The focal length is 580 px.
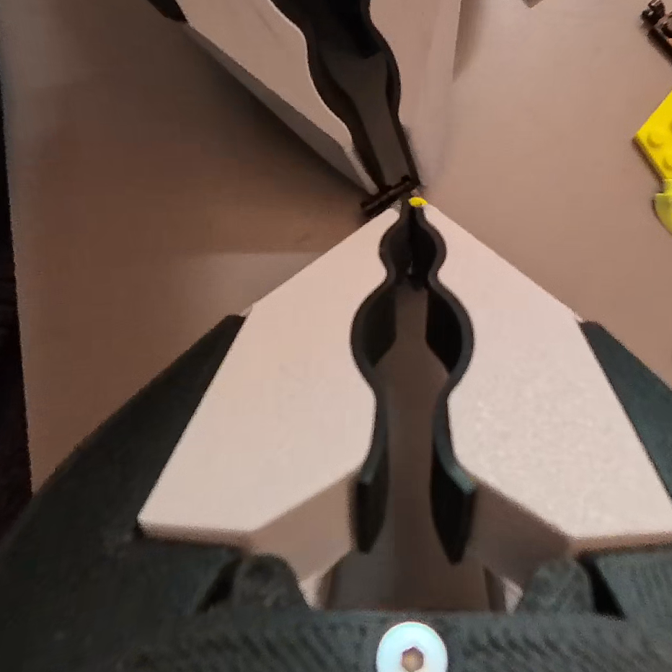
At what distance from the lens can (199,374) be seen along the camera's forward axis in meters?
0.089

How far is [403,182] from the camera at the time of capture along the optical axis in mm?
157

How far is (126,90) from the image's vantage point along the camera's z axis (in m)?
0.173

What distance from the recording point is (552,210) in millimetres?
156

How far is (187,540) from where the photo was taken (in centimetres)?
7.0

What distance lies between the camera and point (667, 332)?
0.151 metres

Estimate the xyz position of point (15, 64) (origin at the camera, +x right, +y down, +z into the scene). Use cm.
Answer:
(-9.3, -8.3, 17.8)

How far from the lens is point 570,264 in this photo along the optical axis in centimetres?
15.5

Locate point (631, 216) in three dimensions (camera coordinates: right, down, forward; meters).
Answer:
(0.086, -0.035, 0.153)

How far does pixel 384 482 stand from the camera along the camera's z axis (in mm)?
78

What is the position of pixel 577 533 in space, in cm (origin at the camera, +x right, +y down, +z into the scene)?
(2.7, 2.1, 6.4)

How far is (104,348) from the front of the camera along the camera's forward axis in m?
0.173
